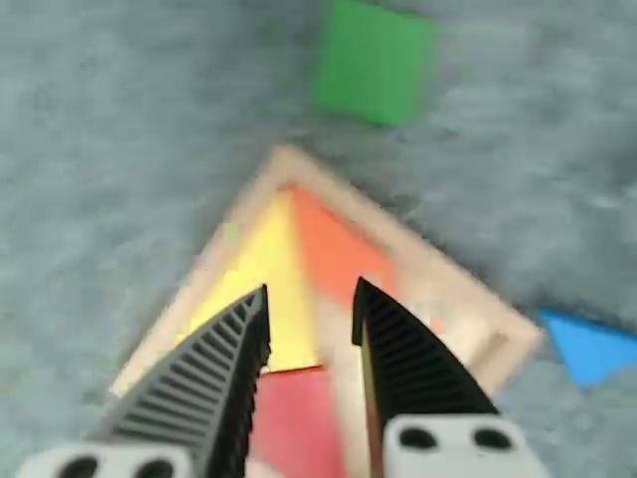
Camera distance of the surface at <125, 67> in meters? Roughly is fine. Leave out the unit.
0.16
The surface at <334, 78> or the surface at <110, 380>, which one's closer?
surface at <334, 78>
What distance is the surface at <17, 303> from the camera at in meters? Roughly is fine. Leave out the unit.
0.18
